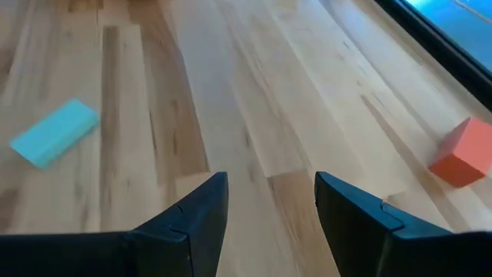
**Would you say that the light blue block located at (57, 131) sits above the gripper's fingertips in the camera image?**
yes

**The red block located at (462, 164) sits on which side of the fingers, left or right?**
right

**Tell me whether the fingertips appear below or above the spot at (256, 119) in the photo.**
below

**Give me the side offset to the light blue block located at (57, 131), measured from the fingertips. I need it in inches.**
6.8 inches left

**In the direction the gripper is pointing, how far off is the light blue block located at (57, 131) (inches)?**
3.9 inches

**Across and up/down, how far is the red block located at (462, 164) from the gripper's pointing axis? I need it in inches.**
6.5 inches right, 1.4 inches down

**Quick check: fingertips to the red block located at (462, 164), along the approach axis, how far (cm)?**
9.1 centimetres

